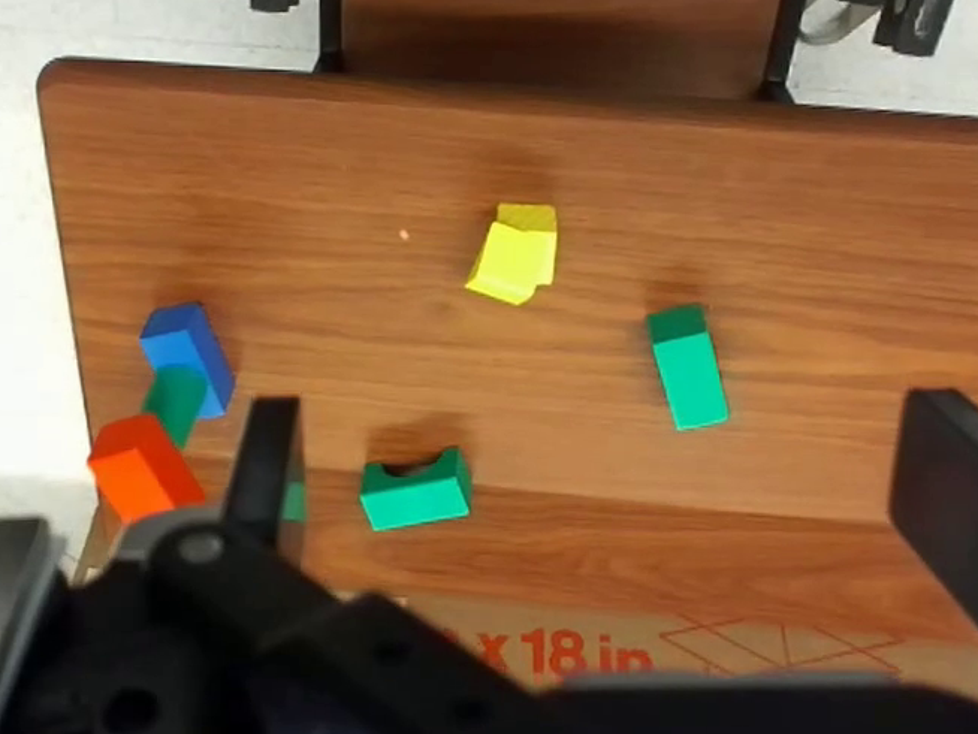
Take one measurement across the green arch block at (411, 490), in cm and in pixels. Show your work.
Real size ≈ 6.8 cm
Edge pixels: (359, 501), (472, 479)
Apparent size = √((472 − 359)² + (501 − 479)²) = 115 px
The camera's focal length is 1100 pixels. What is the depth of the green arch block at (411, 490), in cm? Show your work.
Depth = focal length × real size / apparent size = 1100 × 6.8 / 115 = 65.0 cm
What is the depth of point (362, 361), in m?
0.619
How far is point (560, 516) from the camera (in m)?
0.666
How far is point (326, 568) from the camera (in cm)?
71.0
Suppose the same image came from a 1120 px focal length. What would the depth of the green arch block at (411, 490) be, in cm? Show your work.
Depth = focal length × real size / apparent size = 1120 × 6.8 / 115 = 66.2 cm
